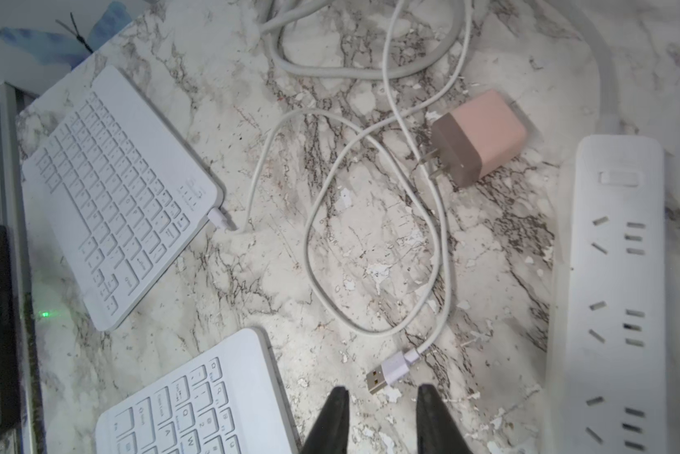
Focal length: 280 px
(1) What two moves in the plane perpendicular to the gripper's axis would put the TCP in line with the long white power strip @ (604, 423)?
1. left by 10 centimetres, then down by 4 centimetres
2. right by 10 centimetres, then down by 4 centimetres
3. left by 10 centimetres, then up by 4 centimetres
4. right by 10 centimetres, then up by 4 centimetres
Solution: 2
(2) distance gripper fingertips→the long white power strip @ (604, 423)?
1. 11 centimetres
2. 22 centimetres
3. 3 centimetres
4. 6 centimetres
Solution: 1
